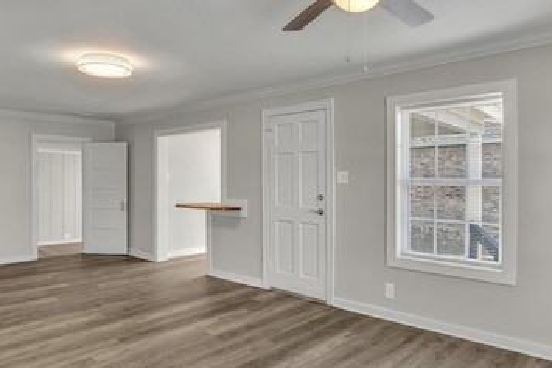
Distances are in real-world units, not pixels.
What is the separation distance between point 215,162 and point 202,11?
5.26m

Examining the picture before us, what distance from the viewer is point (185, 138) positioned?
7.33m

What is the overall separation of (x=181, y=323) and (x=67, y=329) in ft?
3.15

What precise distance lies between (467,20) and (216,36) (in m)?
1.75

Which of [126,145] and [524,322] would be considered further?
[126,145]

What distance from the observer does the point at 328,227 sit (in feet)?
14.3

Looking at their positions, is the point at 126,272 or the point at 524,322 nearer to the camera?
the point at 524,322

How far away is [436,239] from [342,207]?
3.12 ft

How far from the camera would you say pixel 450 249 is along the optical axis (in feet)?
11.9

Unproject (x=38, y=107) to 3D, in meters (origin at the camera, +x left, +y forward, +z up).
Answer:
(3.49, 6.15, 1.12)

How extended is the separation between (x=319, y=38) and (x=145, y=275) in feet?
13.3

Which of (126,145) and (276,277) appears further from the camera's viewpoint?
(126,145)

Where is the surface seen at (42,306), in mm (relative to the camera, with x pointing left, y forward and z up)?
(2385, 4291, -1255)

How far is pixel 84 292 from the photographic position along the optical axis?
15.9ft

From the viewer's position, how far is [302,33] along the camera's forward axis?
3.10 metres

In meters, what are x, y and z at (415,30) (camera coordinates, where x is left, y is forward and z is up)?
(-1.00, 3.01, 1.10)

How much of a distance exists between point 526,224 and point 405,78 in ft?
5.23

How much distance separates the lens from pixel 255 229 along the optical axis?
17.0ft

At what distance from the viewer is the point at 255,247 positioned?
5185 millimetres

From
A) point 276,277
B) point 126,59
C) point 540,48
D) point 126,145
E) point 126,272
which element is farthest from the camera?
point 126,145

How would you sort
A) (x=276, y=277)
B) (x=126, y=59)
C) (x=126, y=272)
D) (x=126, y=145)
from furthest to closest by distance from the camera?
1. (x=126, y=145)
2. (x=126, y=272)
3. (x=276, y=277)
4. (x=126, y=59)

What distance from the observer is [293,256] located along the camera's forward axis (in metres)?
4.74

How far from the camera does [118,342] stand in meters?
3.35
